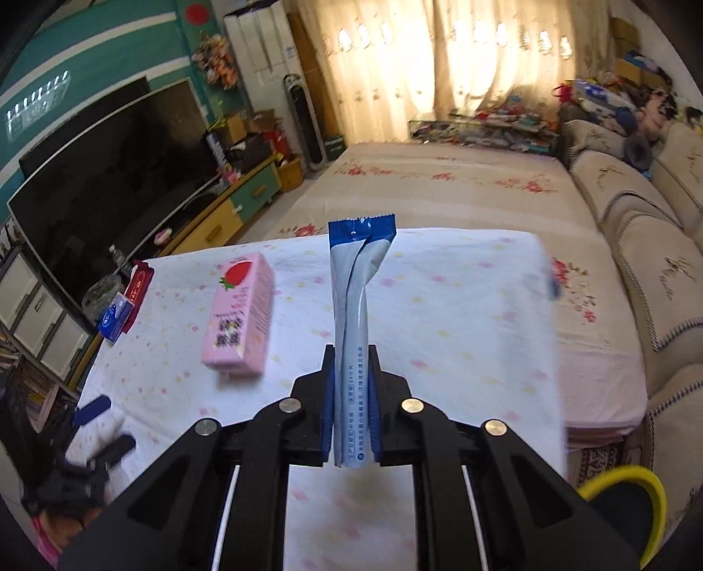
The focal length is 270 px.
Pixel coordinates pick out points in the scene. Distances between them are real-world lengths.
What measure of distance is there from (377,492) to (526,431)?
116 mm

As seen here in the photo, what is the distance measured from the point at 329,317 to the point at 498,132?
88.96 inches

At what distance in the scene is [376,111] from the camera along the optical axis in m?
2.19

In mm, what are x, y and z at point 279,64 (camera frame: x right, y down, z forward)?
(-588, -1893, 1662)

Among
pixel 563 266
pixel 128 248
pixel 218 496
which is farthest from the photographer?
pixel 128 248

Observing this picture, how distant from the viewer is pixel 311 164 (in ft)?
7.21

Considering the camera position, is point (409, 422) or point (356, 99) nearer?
point (409, 422)

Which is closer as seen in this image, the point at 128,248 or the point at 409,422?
the point at 409,422

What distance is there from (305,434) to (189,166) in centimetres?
202.6

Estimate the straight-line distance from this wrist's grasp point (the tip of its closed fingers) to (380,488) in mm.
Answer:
107

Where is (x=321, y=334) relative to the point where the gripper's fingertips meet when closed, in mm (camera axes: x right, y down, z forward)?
(-26, 6, 116)

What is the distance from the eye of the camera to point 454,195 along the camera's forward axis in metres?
1.32

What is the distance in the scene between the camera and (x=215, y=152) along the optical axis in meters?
1.58

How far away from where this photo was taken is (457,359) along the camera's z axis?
20.0 centimetres

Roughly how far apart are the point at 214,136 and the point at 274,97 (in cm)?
72.5

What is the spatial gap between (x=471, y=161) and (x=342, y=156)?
40.51 inches

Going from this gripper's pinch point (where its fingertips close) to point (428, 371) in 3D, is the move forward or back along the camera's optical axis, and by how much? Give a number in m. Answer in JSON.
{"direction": "forward", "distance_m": 0.071}

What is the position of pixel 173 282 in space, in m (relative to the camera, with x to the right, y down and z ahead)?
(-0.260, -0.007, 0.340)

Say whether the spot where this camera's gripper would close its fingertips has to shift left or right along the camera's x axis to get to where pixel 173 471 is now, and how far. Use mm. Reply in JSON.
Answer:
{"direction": "left", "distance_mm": 43}

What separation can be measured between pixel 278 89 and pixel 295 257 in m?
2.30

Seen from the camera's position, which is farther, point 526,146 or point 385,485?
point 526,146

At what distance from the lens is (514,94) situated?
1.56 m

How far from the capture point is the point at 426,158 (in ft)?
5.63

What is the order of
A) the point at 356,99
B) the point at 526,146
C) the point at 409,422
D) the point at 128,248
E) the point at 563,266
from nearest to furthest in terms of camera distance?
the point at 409,422 < the point at 563,266 < the point at 128,248 < the point at 526,146 < the point at 356,99

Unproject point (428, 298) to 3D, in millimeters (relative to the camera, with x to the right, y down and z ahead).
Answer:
(72, 10, 238)

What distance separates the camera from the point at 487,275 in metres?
0.23

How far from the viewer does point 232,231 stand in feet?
5.50
